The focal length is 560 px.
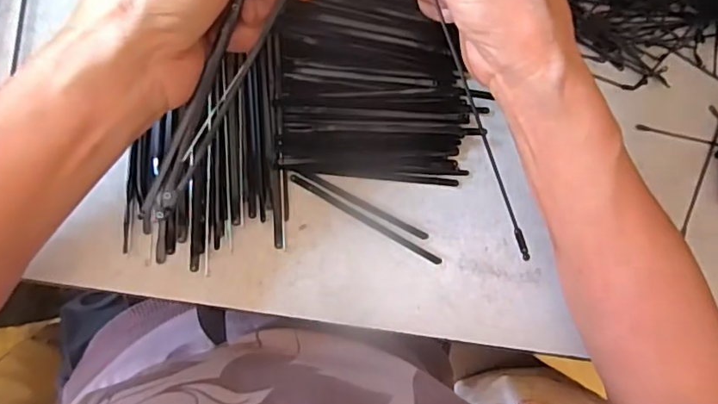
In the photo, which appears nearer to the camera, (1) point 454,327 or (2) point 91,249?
(2) point 91,249

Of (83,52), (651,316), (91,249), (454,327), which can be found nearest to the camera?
(83,52)

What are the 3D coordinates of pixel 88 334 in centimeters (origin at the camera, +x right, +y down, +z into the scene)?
(-23.2, 11.3, 48.3)

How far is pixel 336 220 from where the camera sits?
32.4cm

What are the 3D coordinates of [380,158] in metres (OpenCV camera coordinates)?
(0.012, -0.025, 0.323)

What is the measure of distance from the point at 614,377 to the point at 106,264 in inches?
10.89

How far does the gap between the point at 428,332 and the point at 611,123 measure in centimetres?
15.5

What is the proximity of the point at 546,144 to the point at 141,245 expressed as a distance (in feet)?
0.707

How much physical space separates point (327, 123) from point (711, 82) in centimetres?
24.6

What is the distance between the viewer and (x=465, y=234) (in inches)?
13.08

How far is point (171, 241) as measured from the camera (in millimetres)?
311

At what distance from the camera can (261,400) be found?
0.256 m

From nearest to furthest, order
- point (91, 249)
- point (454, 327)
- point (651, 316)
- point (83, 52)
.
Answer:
point (83, 52) < point (651, 316) < point (91, 249) < point (454, 327)

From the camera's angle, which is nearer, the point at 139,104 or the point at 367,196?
the point at 139,104

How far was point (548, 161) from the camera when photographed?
0.263 meters

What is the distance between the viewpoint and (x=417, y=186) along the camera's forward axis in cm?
32.7

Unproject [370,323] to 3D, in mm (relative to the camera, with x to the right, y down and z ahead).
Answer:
(7, 71, 330)

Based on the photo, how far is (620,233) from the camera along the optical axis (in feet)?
0.854

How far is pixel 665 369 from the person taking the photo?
0.273 metres

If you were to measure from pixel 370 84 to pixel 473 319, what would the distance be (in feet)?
0.490

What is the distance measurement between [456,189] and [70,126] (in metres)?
0.203

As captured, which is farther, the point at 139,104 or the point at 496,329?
the point at 496,329

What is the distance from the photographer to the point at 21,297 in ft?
1.665
